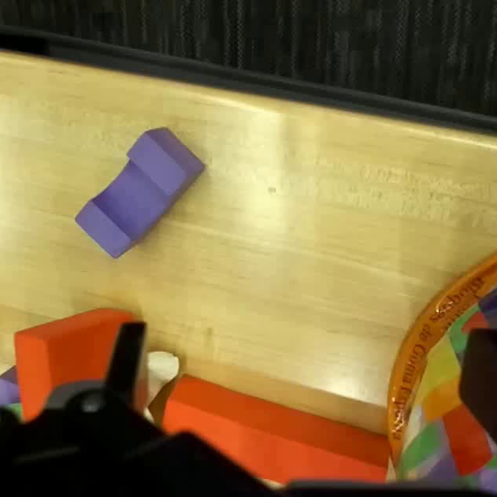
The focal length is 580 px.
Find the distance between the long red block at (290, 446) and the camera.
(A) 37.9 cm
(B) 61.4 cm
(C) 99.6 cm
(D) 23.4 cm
(A) 37.9 cm
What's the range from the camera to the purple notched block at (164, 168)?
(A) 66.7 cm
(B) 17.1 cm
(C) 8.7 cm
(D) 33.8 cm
(D) 33.8 cm
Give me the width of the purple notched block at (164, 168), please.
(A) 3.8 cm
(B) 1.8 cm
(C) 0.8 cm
(A) 3.8 cm
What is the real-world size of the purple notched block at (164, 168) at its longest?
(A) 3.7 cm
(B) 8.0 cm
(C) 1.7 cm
(B) 8.0 cm
